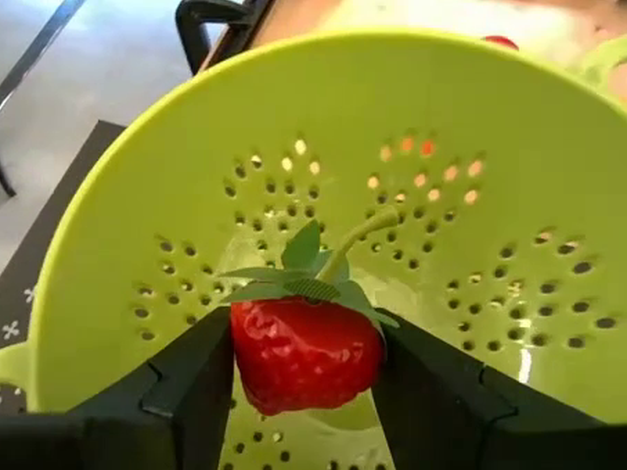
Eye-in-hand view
1. The dark red fruit @ column 306, row 343: how wide? [mm] Number only.
29
2. Of the dark red fruit @ column 306, row 343 and the perforated lime-green plastic bowl, which has the smaller depth?
dark red fruit
